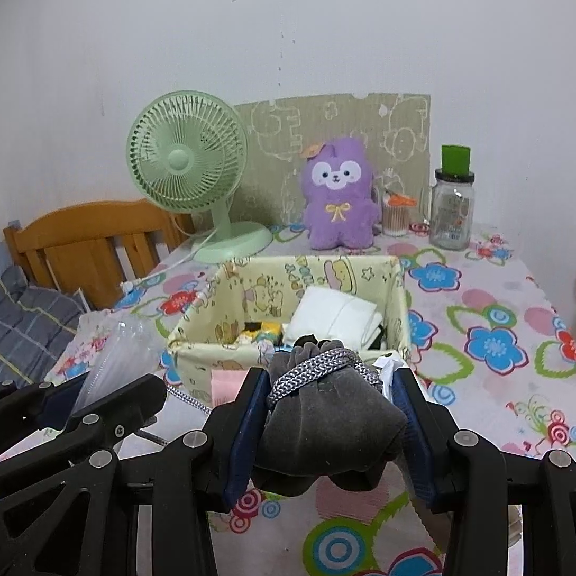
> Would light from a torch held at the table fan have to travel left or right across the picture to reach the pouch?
right
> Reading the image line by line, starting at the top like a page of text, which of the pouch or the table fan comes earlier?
the table fan
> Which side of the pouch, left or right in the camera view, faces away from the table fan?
right
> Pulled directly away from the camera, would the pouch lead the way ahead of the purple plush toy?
no
